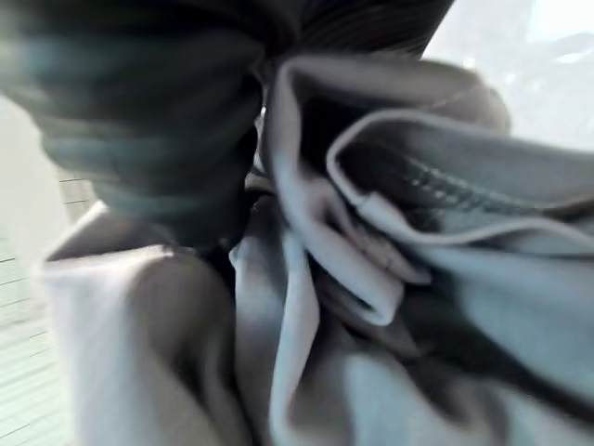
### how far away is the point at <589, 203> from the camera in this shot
0.065 meters

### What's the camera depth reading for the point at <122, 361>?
0.064 meters

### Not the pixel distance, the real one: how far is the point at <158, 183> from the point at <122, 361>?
0.039 meters

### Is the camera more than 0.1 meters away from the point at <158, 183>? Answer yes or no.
No

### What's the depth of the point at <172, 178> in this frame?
0.062 meters

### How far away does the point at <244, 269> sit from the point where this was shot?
0.071 meters

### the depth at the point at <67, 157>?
0.064 meters

